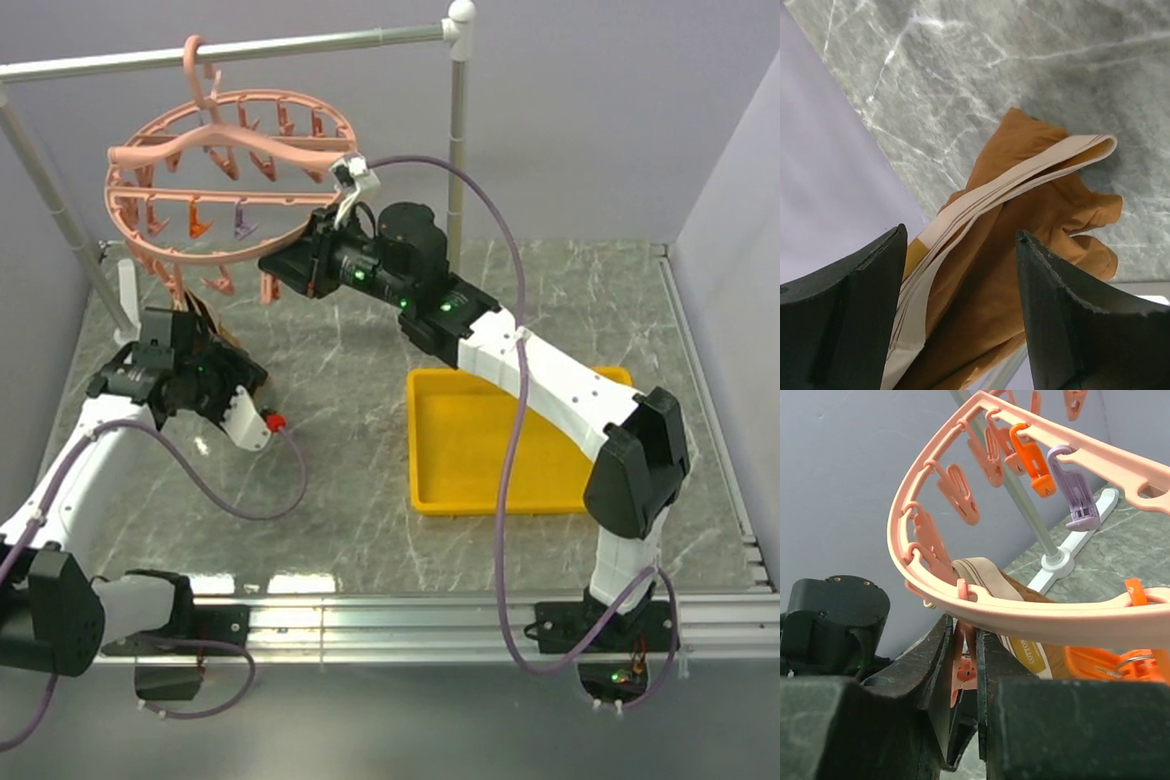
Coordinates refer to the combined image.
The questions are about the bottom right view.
how far away is the waistband at 992,573 from the small pink clip at 965,662
Report lengths in centimetres.
Answer:
7.3
how far away is the point at 1084,406 from the point at 786,591
Report lengths in centimetres.
Answer:
66.0
how far away is the point at 1123,683 from the point at 937,723
Report lengths in centimetres.
Answer:
6.9
how far away is the point at 802,408 from the point at 963,496
Report lengths in centimetres.
Answer:
34.9
what depth is the waistband at 992,573 at
Report lengths in centimetres.
Answer:
20.6
Which of the small pink clip at 965,662 and the point at 802,408 is at the greater distance from the camera?
Answer:
point at 802,408
Which one is more in the foreground, the point at 1123,683 or the point at 786,591?
Answer:
point at 1123,683
In this picture, how far from the camera is the point at 1084,406? Report lengths in centimetres.
Answer:
61.7
